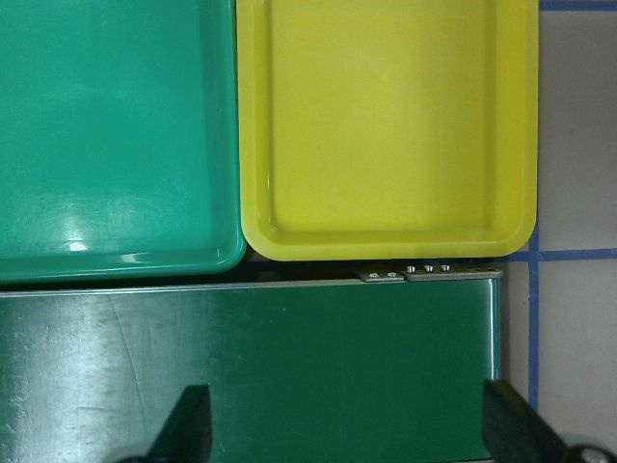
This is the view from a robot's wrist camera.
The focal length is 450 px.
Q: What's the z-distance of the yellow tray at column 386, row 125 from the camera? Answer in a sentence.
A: The picture puts the yellow tray at column 386, row 125 at a depth of 42.0 centimeters.
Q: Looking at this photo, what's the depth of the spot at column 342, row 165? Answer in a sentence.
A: The distance from the camera to the spot at column 342, row 165 is 42.0 centimeters.
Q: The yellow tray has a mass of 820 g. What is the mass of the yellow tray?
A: 820 g
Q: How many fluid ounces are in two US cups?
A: Two US cups hold 16 US fluid ounces.
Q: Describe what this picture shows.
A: A wrist or gripper camera looks down at an empty yellow tray beside an empty green one, with a dark green panel below them, a pale surface with blue lines on the right, and dark gripper fingers at the bottom edge.
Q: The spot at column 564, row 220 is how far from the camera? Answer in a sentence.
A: From where the picture was taken, the spot at column 564, row 220 is about 43.5 centimeters away.
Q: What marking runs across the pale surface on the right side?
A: Straight blue lines
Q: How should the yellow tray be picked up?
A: Grip it by its raised rim
